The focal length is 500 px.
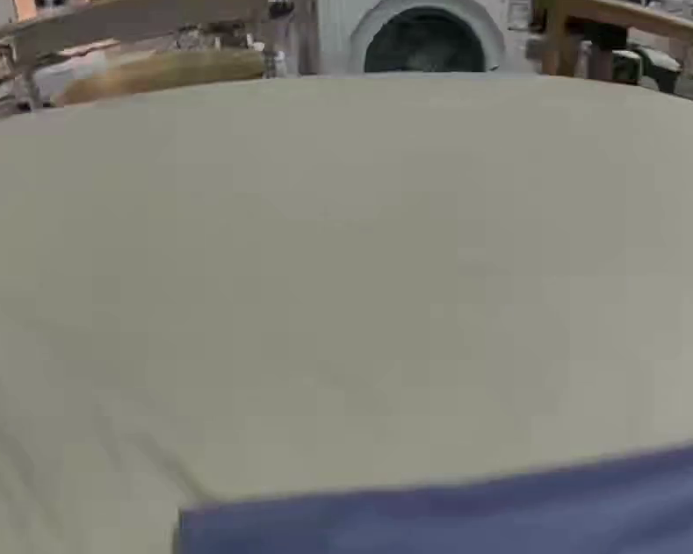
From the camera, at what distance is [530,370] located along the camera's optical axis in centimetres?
26.2

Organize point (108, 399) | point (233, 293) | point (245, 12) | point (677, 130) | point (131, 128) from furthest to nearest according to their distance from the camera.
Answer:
1. point (245, 12)
2. point (677, 130)
3. point (131, 128)
4. point (233, 293)
5. point (108, 399)

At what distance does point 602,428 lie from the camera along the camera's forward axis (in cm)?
23.0

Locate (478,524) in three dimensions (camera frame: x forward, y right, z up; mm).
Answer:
(174, 54, -93)

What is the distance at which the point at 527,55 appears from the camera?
4.371ft

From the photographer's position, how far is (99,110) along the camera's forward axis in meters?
0.718

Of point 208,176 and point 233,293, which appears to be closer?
point 233,293

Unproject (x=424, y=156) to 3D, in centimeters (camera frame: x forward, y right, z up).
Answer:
(51.3, 8.2, 12.5)

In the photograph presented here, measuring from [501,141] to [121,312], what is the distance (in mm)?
467

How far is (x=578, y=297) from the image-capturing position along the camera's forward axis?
321 millimetres

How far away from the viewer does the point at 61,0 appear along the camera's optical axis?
8.463ft

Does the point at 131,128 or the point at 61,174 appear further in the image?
the point at 131,128

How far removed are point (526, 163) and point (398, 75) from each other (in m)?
0.419

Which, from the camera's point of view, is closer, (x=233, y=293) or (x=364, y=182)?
(x=233, y=293)

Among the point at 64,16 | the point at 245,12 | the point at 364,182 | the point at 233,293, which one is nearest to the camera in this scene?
the point at 233,293

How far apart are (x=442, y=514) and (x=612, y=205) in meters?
0.388

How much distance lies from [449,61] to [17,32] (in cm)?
115.8

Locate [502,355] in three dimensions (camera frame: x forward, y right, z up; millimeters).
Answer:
(271, 88, -41)

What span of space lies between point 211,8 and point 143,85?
370 mm

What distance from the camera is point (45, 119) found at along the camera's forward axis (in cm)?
70.3

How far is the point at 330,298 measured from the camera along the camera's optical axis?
30.4 cm

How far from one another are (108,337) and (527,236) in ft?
1.019

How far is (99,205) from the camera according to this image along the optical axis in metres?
0.412
